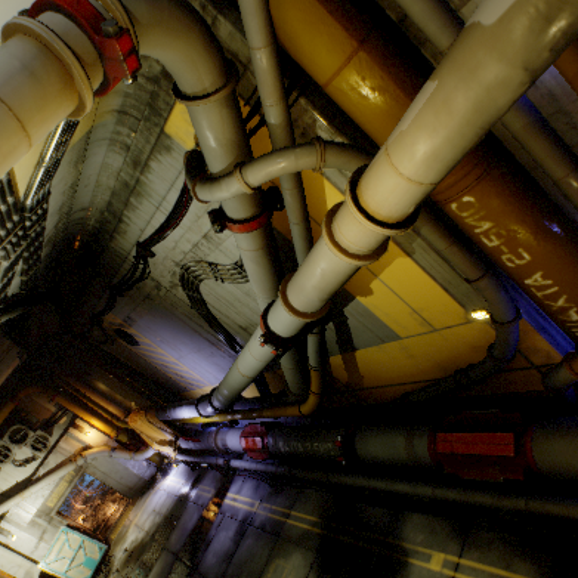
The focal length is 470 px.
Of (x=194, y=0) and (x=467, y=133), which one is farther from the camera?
(x=194, y=0)

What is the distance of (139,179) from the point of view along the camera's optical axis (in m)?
7.25

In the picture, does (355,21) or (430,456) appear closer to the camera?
(355,21)

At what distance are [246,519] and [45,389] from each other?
11209 millimetres

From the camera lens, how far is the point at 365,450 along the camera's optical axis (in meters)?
8.32

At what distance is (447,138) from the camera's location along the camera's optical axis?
310 centimetres

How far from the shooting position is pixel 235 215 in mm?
5545

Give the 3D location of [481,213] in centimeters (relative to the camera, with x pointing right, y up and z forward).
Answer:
(177, 67, 464)

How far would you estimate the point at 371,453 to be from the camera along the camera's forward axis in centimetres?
820

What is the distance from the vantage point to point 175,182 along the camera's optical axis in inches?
271

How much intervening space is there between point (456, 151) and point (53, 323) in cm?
1688

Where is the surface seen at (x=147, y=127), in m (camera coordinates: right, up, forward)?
(-1.86, 2.06, 6.27)

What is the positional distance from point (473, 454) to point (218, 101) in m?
5.37

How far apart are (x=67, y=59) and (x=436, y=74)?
7.30ft

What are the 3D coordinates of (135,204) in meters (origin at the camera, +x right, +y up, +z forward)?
(-2.57, 1.36, 7.88)

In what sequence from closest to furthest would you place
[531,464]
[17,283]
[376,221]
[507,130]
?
[376,221], [507,130], [531,464], [17,283]

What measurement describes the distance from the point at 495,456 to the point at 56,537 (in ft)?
57.0

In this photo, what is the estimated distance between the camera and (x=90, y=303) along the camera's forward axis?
13.2 m

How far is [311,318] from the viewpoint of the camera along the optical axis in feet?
18.3

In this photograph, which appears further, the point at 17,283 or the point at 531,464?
the point at 17,283

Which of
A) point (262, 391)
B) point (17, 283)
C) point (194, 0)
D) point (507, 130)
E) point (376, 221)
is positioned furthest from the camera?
point (262, 391)

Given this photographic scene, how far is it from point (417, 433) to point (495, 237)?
3833 mm

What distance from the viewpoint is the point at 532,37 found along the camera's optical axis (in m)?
2.51
